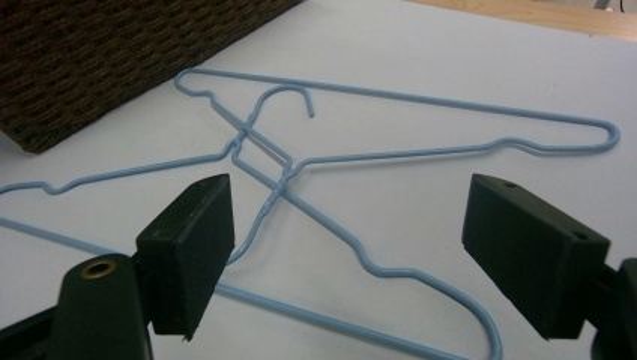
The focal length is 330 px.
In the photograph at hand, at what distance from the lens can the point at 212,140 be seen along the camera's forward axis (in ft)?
0.937

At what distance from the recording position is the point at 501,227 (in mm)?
84

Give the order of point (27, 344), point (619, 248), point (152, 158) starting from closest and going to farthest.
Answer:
point (27, 344) < point (619, 248) < point (152, 158)

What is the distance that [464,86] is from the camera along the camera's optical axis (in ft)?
0.915

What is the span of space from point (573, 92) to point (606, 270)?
25.4 cm

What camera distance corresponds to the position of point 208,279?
3.10 inches

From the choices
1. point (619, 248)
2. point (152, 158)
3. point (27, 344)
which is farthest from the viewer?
point (152, 158)

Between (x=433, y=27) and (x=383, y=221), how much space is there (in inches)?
9.72

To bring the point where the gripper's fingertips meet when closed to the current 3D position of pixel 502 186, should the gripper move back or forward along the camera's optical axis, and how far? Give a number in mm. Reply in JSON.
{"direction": "back", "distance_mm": 25}

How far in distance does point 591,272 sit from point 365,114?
223 mm

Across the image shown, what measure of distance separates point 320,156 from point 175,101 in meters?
0.180

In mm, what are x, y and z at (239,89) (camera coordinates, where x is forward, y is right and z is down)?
(329, -79, -91)

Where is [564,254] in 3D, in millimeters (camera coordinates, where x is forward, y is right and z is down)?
(66, 50, 15)

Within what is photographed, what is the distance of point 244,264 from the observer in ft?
0.671

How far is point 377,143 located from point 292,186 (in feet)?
0.244

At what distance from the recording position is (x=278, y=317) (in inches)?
7.11

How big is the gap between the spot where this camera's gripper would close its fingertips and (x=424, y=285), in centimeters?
9.8

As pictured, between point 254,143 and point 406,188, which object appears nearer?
point 406,188

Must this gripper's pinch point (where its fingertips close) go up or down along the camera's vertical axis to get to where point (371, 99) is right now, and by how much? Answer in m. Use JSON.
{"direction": "up", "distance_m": 0.077}

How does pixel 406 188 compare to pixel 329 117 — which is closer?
pixel 406 188

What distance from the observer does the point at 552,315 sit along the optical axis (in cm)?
6.9

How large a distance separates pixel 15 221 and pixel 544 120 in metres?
0.417

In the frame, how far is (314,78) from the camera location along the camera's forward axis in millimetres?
321

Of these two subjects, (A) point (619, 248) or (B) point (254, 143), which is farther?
(B) point (254, 143)

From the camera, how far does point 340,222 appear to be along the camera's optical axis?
0.699 feet

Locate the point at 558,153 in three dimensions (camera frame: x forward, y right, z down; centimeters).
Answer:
(22.0, 16.3, -1.8)

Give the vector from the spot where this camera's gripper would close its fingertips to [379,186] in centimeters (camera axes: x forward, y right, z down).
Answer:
(11.4, 3.4, -0.2)
